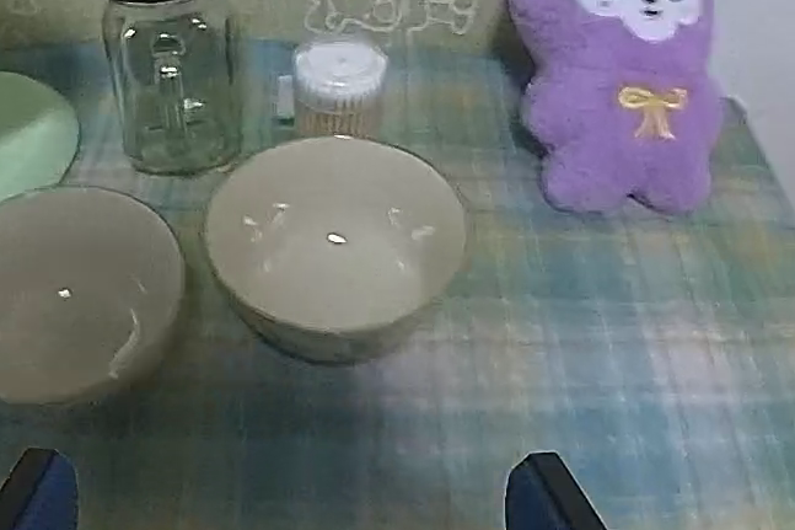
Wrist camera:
One statement says the jar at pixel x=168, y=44 is right of the image centre; another says it is left. Which should be rejected, the first or the second?
=> the first
If one sentence says the jar is not left of centre and another says the jar is not right of centre, which sentence is correct, the second or the first?
=> the second
